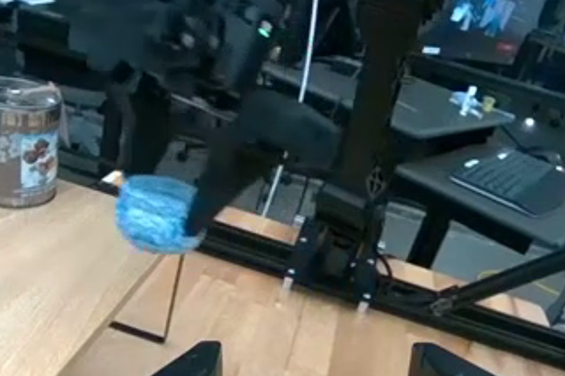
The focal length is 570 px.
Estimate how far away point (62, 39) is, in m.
2.01
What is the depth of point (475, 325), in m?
0.79
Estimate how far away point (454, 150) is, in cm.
133.6
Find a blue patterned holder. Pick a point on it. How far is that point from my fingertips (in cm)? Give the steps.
Where the fingertips would meet: pixel (314, 367), depth ≈ 11.0 cm
Blue patterned holder: pixel (156, 198), depth ≈ 37.0 cm
Forward = object depth - fingertip depth = 37.0 - 11.0 = 26.0 cm
Right of the fingertips ≈ -7.8 cm
Down from the fingertips ≈ -6.4 cm
Straight-line distance = √(forward² + right² + down²) = √(26.0² + (-7.8)² + (-6.4)²) = 27.9 cm
